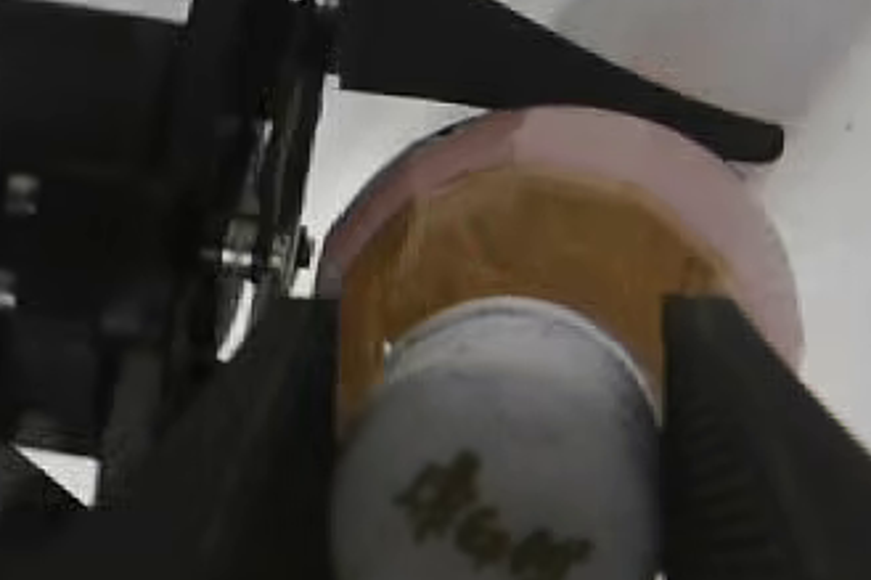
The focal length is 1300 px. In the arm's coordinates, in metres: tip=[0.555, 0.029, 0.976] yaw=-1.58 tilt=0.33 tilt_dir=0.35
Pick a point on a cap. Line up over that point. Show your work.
Cap: at (496, 491)
Spot straight below the gripper: (504, 396)
Error right in the image ≈ 0.001 m
Error up in the image ≈ -0.001 m
Image right, in the arm's axes = (cos(yaw), sin(yaw)) = (cos(-1.58), sin(-1.58)) = (-0.009, -1.000)
Image up, in the arm's axes = (-sin(yaw), cos(yaw)) = (1.000, -0.009)
Move = error right * image right + error up * image up = 0.001 * (-0.009, -1.000) + (-0.001) * (1.000, -0.009) = (-0.001, -0.001) m
Goal = tip + move = (0.555, 0.029) + (-0.001, -0.001) = (0.554, 0.028) m
Distance to move = sqrt((-0.001)^2 + (-0.001)^2) = 0.001 m
Already lined up (within 0.02 m)? 0.001 < 0.02, so yes
